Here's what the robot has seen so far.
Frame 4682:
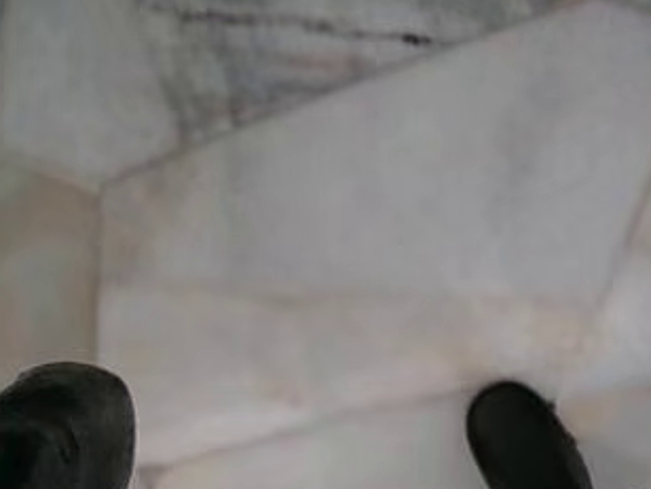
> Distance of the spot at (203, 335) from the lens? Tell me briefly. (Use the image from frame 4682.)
0.677 m.
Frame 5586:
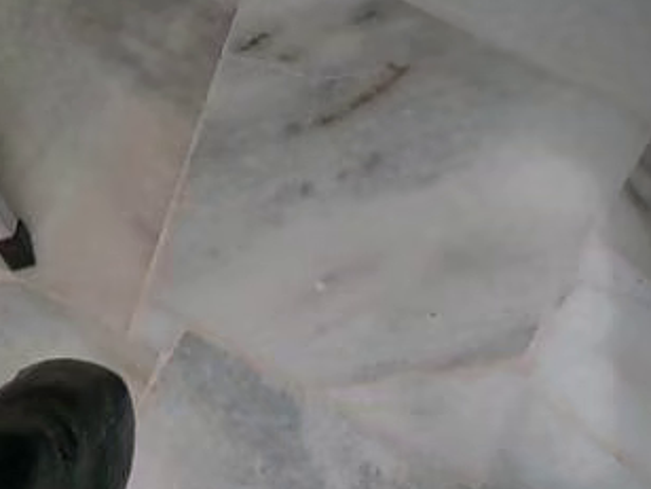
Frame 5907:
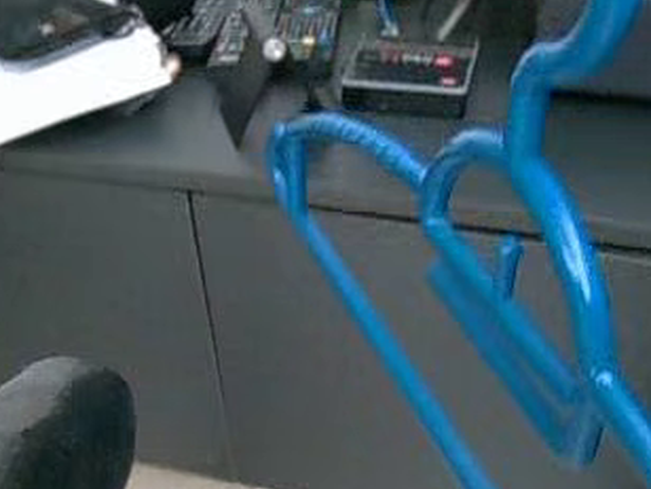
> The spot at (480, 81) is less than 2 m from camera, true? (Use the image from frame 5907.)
Yes.
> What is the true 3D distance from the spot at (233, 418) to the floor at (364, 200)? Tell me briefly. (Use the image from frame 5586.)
Estimated: 0.198 m.
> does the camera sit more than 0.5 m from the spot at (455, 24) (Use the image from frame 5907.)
Yes.
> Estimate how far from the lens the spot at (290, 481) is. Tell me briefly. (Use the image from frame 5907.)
I'd estimate 0.775 m.
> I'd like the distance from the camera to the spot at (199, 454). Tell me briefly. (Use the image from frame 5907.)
It's about 0.789 m away.
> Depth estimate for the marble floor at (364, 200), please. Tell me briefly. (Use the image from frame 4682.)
The marble floor at (364, 200) sits about 0.664 m away.
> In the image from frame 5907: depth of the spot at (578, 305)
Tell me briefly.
Somewhere near 0.171 m.
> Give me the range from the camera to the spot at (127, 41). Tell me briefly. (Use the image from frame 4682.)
Somewhere near 0.705 m.
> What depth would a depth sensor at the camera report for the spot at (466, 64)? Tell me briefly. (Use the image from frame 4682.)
Around 0.660 m.
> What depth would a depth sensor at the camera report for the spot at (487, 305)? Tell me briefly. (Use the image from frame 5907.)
I'd estimate 0.217 m.
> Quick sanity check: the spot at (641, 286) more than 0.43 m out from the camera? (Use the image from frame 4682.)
Yes.
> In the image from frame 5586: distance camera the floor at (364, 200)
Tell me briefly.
The floor at (364, 200) sits about 0.683 m away.
